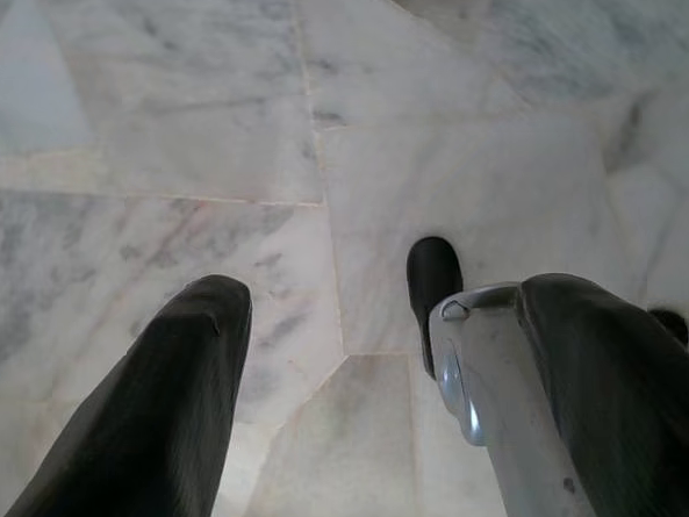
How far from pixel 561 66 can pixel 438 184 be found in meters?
0.223

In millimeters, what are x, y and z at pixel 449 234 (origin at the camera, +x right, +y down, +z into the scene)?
(141, -33, 634)

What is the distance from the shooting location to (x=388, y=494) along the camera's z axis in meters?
0.647

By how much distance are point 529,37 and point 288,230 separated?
41.2 cm

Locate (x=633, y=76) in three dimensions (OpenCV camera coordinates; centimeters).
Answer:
(37.9, -23.9, 61.0)

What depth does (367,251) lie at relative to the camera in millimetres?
646

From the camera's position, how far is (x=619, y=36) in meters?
0.611

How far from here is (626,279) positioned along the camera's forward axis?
61.4 cm

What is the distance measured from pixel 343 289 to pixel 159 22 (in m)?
0.461

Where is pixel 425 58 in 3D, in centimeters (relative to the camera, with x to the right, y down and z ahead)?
(10.9, -26.8, 63.3)

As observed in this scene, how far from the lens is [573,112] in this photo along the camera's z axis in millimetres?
617

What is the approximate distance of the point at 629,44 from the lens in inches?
24.00

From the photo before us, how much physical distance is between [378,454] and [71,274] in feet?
1.679

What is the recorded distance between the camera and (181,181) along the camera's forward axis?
675 mm

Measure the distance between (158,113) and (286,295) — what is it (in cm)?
31.8

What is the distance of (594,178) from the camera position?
24.26 inches

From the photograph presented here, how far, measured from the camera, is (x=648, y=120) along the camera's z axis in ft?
1.997

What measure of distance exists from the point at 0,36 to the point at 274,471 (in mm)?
748
